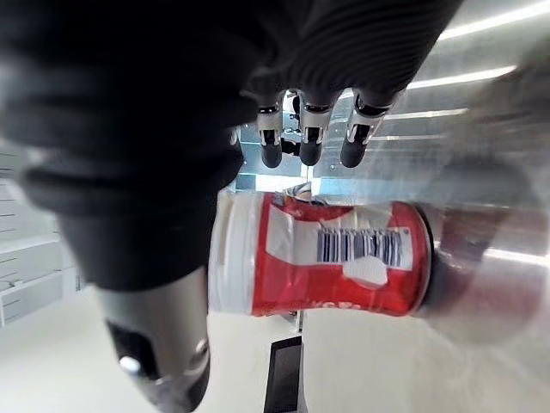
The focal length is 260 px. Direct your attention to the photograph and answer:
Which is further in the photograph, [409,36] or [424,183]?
[424,183]

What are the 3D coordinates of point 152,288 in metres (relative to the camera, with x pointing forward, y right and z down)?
(0.062, -0.028, 0.017)

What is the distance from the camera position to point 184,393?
0.256 ft

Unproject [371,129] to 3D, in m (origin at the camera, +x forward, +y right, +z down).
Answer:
(0.140, 0.056, -0.047)

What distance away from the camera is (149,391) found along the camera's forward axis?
75mm

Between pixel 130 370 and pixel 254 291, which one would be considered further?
pixel 254 291

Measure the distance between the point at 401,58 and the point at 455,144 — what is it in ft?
0.28

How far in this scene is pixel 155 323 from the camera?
0.216 ft

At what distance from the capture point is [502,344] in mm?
102

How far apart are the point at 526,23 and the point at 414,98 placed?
0.08 m

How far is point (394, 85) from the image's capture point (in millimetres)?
92

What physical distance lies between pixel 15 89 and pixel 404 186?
20.1 cm

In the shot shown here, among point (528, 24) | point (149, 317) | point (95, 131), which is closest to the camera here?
point (95, 131)

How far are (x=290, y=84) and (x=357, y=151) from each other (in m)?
0.09

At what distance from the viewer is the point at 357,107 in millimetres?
126

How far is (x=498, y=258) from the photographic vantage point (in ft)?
0.35

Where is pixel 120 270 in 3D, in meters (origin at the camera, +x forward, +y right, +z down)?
(0.058, -0.033, 0.012)

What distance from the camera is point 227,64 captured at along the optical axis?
49mm

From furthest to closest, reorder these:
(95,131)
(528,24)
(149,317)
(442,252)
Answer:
(442,252) > (528,24) > (149,317) > (95,131)

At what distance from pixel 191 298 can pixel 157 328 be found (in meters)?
0.01

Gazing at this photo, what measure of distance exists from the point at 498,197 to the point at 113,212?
140 mm

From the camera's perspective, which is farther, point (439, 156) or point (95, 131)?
point (439, 156)

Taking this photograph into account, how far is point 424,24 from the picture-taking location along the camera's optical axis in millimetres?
64
